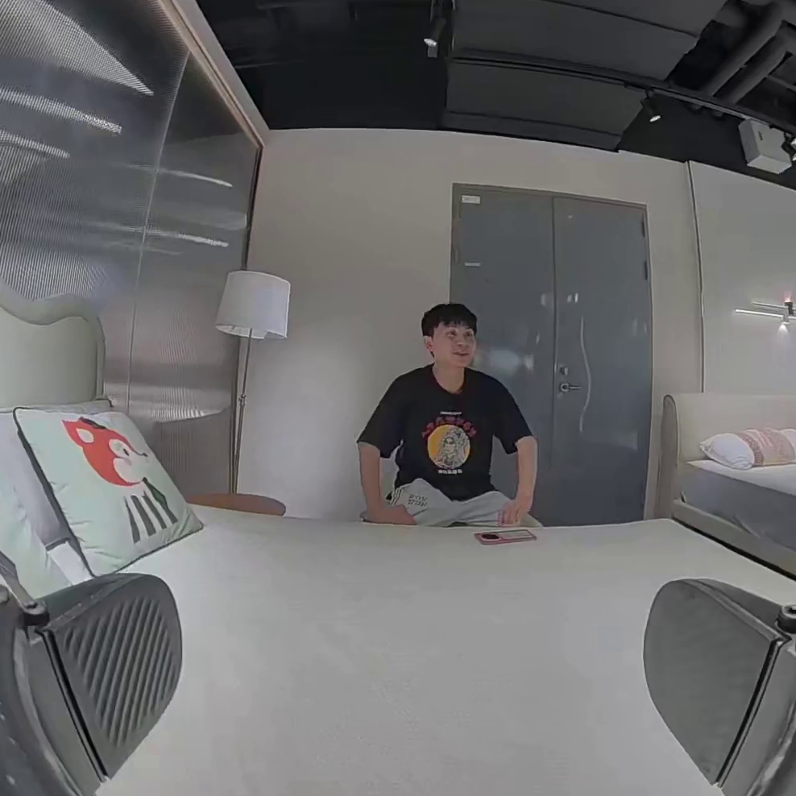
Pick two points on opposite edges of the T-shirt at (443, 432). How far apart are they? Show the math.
Real size: about 51.6 cm
Edge pixels: (408, 482), (486, 373)
Size in the image = sqrt((486 - 408)^2 + (482 - 373)^2) = 134 px
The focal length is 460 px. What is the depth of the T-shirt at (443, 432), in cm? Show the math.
Depth = focal length * real size / size in the image = 460 * 51.6 / 134 = 177.1 cm
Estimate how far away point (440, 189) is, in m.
2.970
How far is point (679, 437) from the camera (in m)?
2.698
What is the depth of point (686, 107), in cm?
308.3
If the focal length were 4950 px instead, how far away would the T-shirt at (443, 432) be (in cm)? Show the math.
Depth = focal length * real size / size in the image = 4950 * 51.6 / 134 = 1906.1 cm
